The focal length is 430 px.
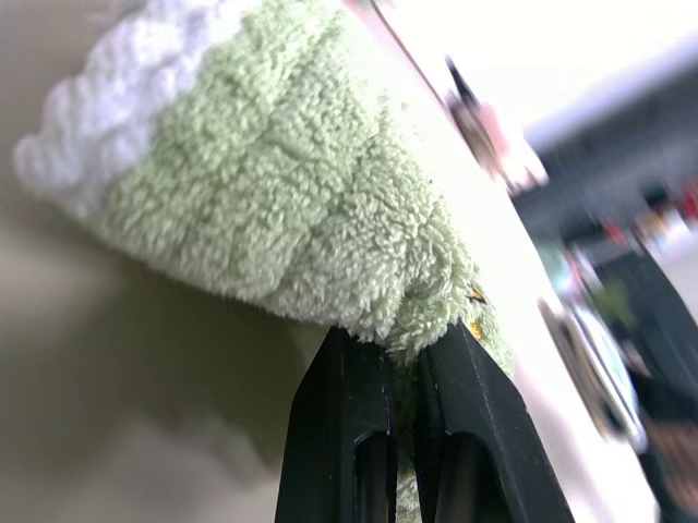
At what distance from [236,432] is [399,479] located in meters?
0.035

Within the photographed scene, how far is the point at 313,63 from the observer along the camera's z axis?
6.9cm

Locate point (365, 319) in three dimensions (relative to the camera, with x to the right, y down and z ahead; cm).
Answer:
(0.3, 0.9, 6.6)

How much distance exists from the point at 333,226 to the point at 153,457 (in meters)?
0.052

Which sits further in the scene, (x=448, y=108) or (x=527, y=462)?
(x=448, y=108)

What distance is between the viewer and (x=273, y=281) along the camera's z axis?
64 mm

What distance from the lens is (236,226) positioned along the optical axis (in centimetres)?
6.2

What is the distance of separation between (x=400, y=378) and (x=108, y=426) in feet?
0.162

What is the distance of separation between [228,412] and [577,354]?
0.551m

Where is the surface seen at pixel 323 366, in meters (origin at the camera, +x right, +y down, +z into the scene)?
(-0.004, 0.016, 0.066)

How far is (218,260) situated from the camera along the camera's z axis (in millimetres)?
63

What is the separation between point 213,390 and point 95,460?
0.024 metres

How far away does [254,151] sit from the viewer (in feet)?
0.205

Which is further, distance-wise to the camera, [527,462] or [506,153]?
[506,153]

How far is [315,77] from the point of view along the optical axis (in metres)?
0.068

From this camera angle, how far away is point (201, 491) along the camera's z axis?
0.079m

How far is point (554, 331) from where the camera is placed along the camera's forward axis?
559mm

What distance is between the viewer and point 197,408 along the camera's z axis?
3.33 inches

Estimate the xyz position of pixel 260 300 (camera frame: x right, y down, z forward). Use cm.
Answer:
(-1.4, 0.6, 6.6)
